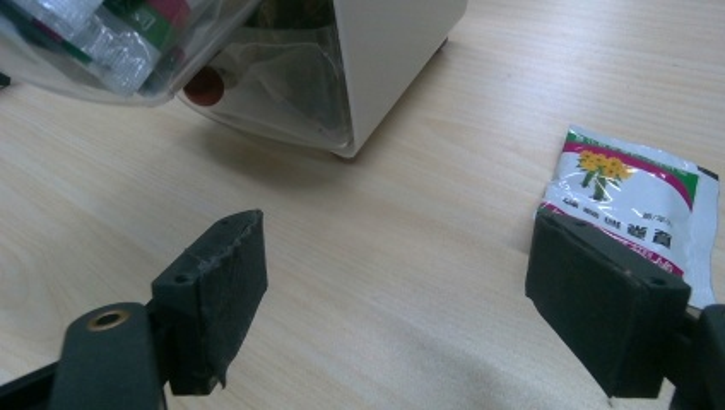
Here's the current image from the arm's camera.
1. Given the surface at x=130, y=89 and the surface at x=496, y=233, return the one farther from the camera.
surface at x=496, y=233
2. the depth at the sachet at pixel x=633, y=200 in inches?
6.3
3. camera to the surface at x=701, y=257 longer than camera to the surface at x=604, y=69?
No.
4. Please compare the surface at x=147, y=93 and the surface at x=38, y=313 and say which is nearer to the camera.
surface at x=147, y=93
5. Less than 20 in from the camera: is that where the surface at x=506, y=180 is?
Yes.
